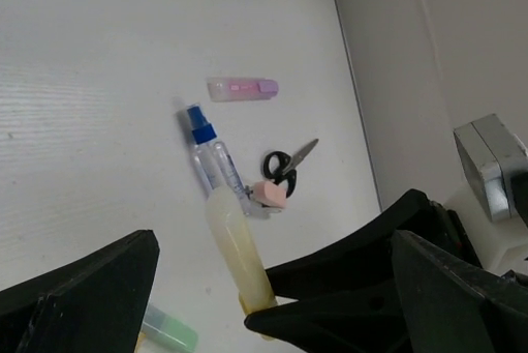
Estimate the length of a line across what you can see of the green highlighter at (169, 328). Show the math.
Real size ≈ 2.4 cm
Opposite edges: (161, 343), (176, 319)
Size in pixels = √((176 - 161)² + (343 - 319)²) = 28 px
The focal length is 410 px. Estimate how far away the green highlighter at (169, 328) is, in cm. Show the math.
Depth = focal length × real size / size in pixels = 410 × 2.4 / 28 = 35.1 cm
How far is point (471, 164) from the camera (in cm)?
19.0
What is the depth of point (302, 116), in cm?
61.6
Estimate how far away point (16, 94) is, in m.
0.30
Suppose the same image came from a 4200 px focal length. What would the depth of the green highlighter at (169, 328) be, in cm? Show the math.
Depth = focal length × real size / size in pixels = 4200 × 2.4 / 28 = 360.0 cm
